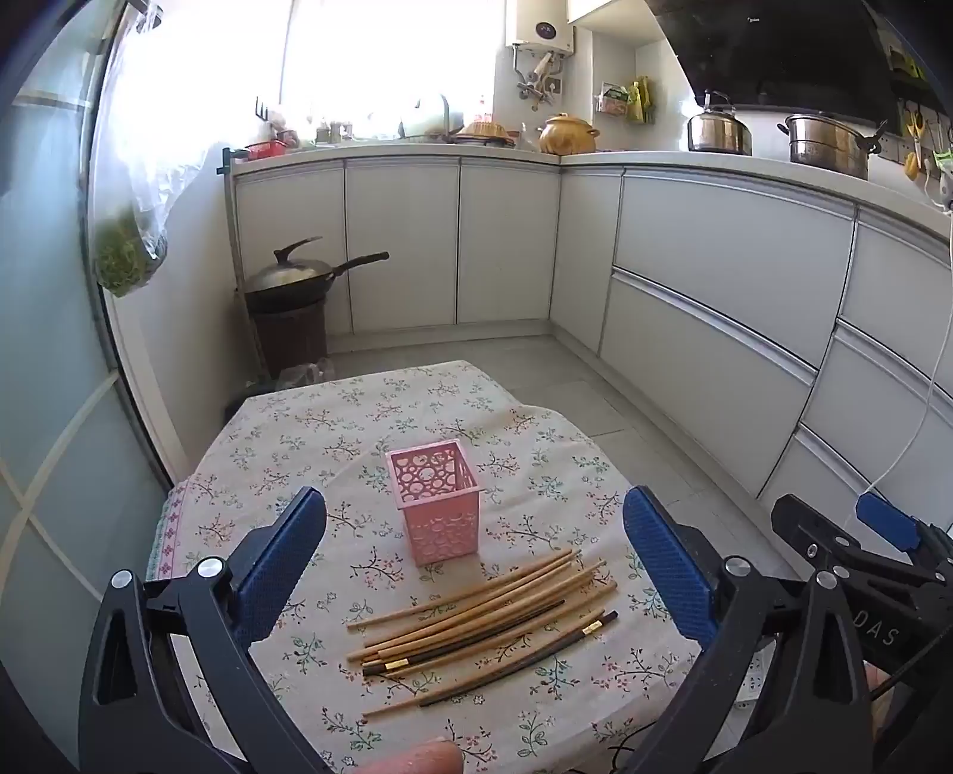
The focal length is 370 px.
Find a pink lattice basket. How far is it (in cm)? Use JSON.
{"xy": [435, 484], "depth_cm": 37.5}
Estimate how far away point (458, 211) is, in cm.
120.3
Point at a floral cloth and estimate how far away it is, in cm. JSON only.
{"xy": [554, 493], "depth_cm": 43.6}
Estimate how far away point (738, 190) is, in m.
0.55
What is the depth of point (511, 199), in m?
1.23
